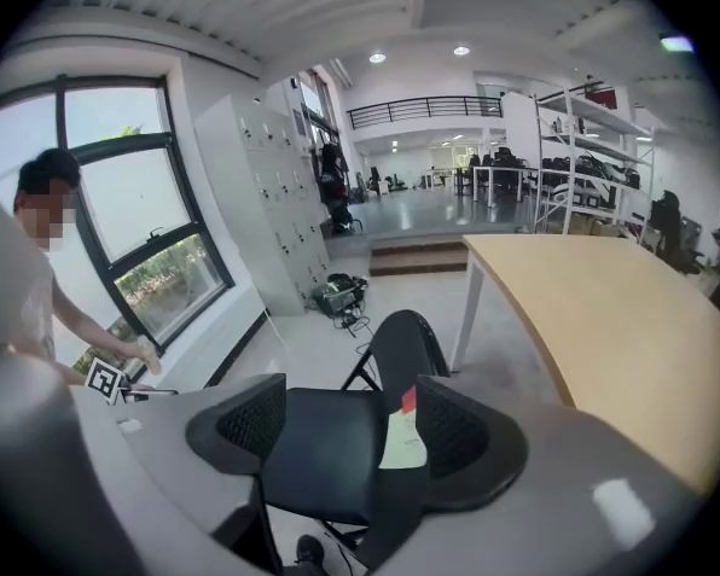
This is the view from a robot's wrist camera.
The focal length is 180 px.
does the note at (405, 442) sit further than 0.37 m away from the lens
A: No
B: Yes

A

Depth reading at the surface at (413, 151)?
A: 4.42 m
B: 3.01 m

A

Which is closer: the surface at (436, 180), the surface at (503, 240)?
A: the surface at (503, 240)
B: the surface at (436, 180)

A

